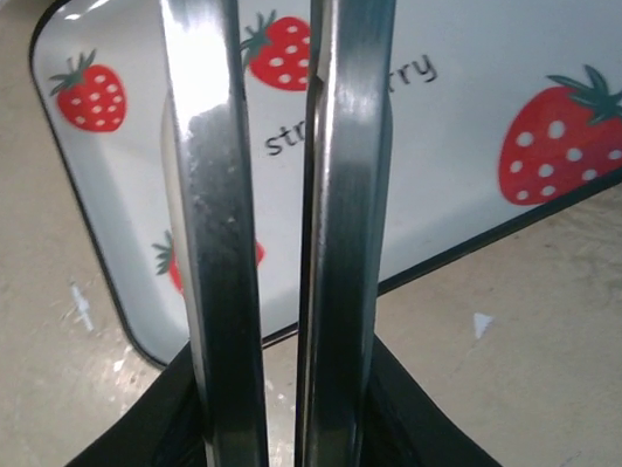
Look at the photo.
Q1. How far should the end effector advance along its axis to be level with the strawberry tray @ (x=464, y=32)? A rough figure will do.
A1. ~21 cm.

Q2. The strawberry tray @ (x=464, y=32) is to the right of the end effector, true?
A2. Yep.

